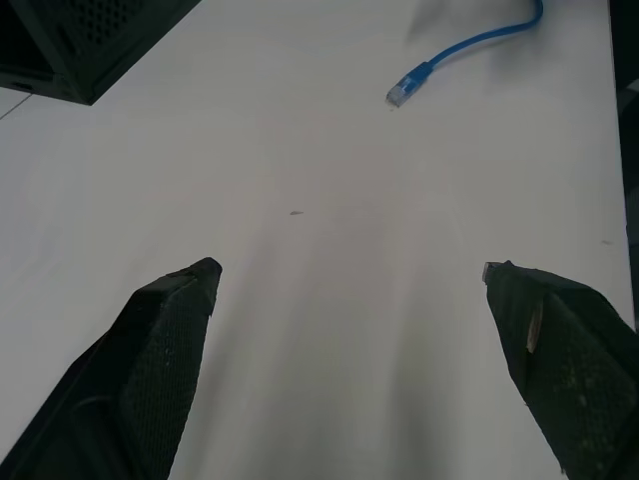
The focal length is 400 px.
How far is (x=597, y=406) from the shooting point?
62 mm

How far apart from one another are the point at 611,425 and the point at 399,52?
0.976ft

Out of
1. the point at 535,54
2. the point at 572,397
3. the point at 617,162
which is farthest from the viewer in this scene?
the point at 535,54

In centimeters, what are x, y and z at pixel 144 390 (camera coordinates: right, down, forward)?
(-2.8, 2.4, 6.2)

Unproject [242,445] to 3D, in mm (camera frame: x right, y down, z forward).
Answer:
(-30, 79, 151)

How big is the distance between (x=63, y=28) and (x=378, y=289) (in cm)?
25.5

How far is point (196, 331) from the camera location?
0.280ft

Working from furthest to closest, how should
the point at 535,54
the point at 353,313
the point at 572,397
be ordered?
the point at 535,54, the point at 353,313, the point at 572,397

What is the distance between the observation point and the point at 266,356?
17.4 centimetres

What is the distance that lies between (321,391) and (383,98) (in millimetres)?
200

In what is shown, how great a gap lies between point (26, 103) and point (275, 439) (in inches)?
11.71

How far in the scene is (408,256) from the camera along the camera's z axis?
20.3 centimetres

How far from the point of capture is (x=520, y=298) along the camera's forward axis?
8.2 centimetres

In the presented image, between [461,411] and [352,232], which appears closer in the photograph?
[461,411]

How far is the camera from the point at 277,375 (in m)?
0.17

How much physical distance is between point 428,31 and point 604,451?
326 millimetres

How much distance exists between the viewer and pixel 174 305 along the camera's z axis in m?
0.07

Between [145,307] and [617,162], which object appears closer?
[145,307]

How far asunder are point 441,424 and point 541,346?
9.9cm

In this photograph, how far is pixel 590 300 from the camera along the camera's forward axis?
71 millimetres

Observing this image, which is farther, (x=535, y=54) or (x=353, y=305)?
(x=535, y=54)

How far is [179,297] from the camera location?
0.254ft

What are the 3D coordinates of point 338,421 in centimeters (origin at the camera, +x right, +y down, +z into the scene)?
(0.8, 7.3, 15.9)
